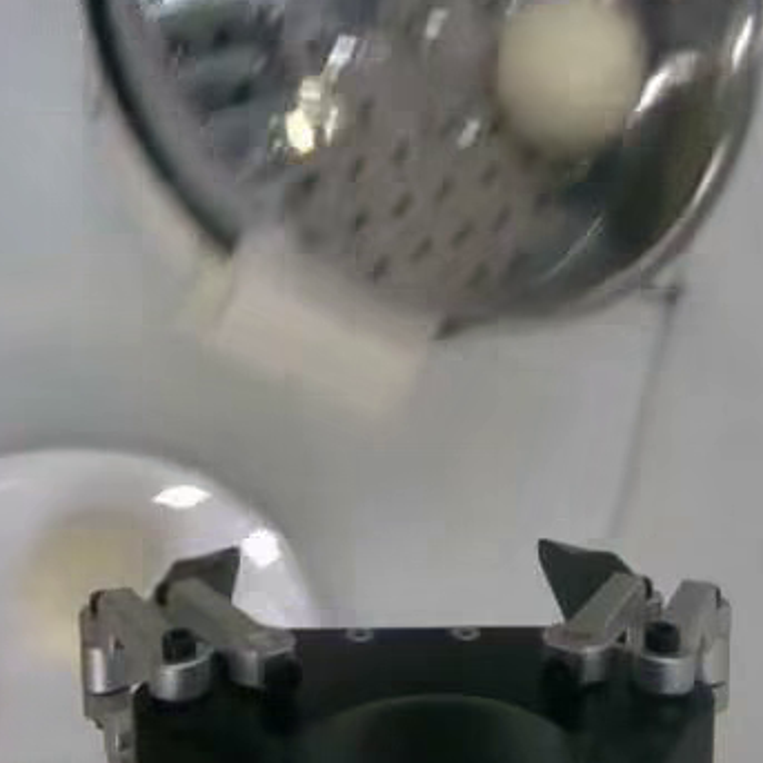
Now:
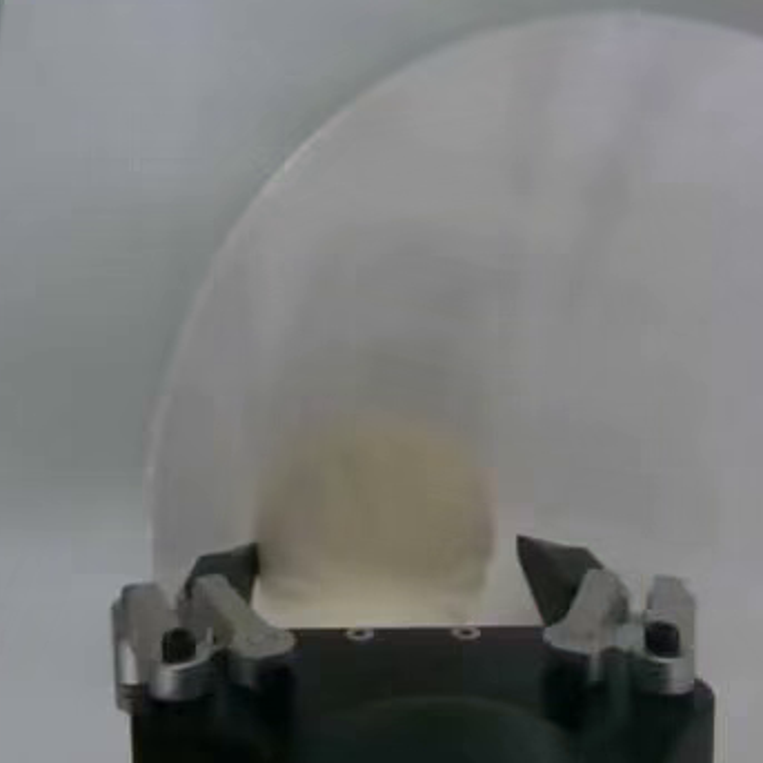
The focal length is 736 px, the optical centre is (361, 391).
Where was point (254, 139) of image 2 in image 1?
out of view
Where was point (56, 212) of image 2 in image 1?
out of view
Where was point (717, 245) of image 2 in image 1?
[154, 565]
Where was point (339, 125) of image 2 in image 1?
out of view
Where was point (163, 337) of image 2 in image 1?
out of view
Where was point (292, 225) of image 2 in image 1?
out of view
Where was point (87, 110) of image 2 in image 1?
out of view
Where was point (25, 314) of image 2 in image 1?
out of view
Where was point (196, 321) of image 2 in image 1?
out of view
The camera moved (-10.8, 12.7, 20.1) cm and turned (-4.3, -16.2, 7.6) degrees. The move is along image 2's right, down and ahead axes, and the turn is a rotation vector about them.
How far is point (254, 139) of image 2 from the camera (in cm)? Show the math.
In image 1: out of view, so can't triangulate
Estimated depth ≈ 24.3 cm
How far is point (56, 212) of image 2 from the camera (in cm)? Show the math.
In image 1: out of view, so can't triangulate
Estimated depth ≈ 23.6 cm
